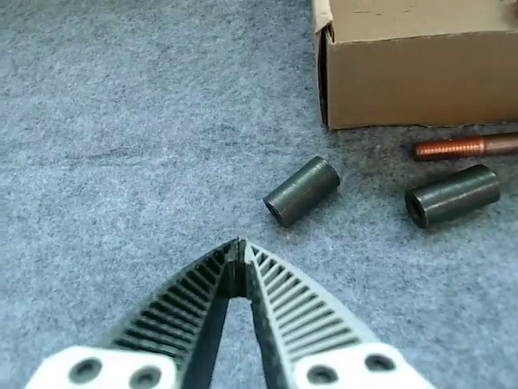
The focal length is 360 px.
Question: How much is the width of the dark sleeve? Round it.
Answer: 2 centimeters

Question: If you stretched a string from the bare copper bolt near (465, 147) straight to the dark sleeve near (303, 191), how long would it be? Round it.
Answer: 8 centimeters

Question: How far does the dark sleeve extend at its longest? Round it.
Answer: 3 centimeters

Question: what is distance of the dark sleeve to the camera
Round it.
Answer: 16 centimeters

